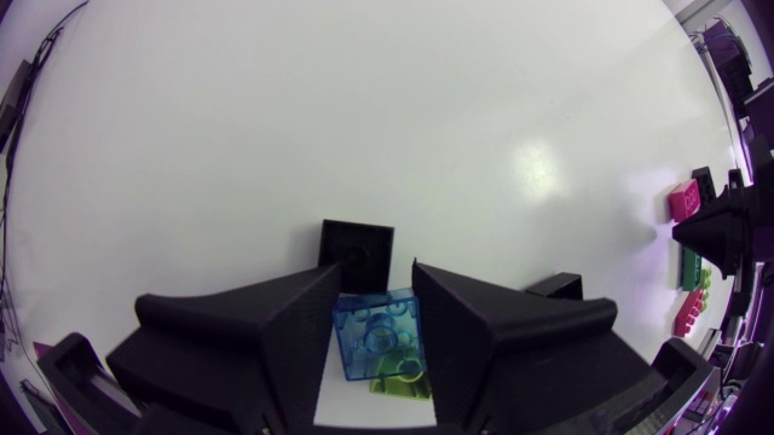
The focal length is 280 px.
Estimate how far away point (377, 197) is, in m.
0.14
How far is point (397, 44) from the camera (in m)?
0.16
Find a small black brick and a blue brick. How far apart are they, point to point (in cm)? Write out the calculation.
Small black brick: at (357, 248), depth ~ 11.7 cm
Blue brick: at (377, 329), depth ~ 10.4 cm
Offset across the image ~ 3.3 cm
Depth offset = 11.7 - 10.4 = 1.3 cm
Distance = sqrt(offset across the image**2 + depth offset**2) = sqrt(3.3**2 + 1.3**2) = 3.5 cm
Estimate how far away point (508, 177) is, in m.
0.15
